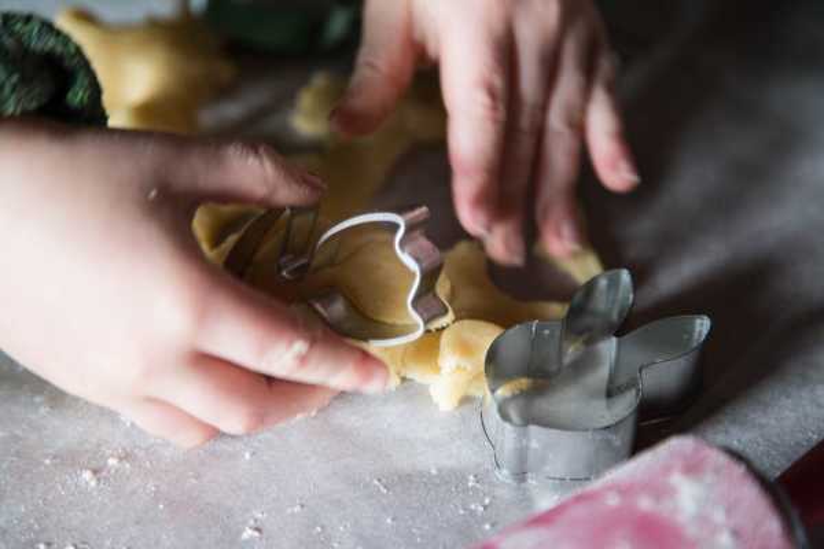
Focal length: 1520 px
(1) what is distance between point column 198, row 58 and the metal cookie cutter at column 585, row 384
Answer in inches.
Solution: Roughly 7.3 in.
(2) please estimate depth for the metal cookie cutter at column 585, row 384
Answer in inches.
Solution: About 14.0 in from the camera.
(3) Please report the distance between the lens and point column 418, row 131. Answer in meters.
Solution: 0.457 m.
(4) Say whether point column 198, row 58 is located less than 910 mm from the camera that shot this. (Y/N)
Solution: Y
